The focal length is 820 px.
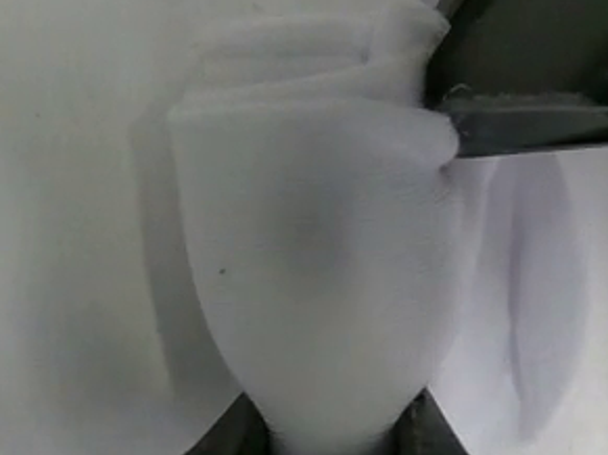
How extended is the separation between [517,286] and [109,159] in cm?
9.2

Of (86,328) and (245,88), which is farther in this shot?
(86,328)

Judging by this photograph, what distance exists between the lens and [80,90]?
132 mm

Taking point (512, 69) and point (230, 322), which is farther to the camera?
point (230, 322)

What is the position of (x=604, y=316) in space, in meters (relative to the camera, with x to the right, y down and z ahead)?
(0.073, 0.021, 0.192)

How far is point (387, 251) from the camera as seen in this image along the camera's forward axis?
10.2 centimetres

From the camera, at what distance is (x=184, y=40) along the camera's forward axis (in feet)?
0.446

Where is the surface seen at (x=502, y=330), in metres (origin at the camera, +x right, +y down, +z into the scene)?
(0.045, 0.023, 0.180)

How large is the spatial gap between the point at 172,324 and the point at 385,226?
6.1cm

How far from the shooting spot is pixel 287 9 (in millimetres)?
141

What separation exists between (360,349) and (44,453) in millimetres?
69

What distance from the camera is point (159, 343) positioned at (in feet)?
0.487

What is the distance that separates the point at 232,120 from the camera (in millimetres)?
103

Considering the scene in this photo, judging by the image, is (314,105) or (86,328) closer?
(314,105)

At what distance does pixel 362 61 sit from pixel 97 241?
0.191 ft

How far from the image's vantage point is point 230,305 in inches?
4.31

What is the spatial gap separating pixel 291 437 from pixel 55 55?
0.221 feet

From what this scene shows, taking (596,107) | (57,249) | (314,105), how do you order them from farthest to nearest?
1. (57,249)
2. (314,105)
3. (596,107)

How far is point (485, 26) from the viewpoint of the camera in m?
0.098

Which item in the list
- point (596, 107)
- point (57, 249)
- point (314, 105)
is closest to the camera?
point (596, 107)

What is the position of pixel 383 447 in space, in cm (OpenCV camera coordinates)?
(1.2, 3.2, 11.8)

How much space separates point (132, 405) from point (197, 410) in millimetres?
12

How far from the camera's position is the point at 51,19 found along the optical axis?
0.419 ft
